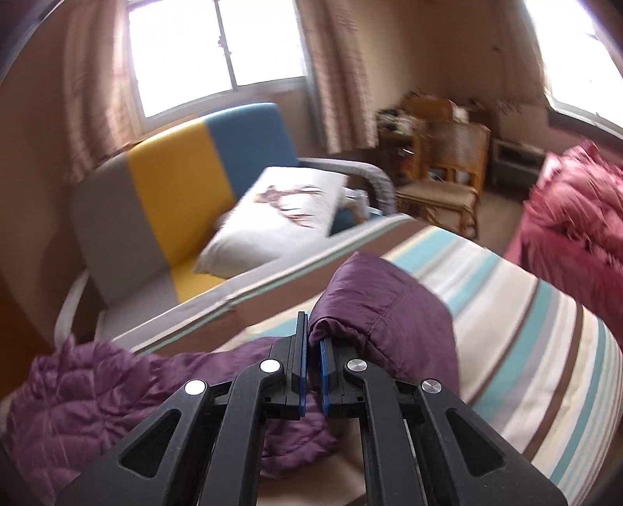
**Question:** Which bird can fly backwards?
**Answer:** Hummingbird

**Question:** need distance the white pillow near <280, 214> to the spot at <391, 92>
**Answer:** ~170.1 centimeters

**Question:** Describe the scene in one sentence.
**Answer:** A black two-fingered gripper is at a purple quilted fabric item lying on a striped surface, in a room with a couch, a wooden chair and a bed with pink bedding.

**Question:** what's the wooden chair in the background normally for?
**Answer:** Sitting on

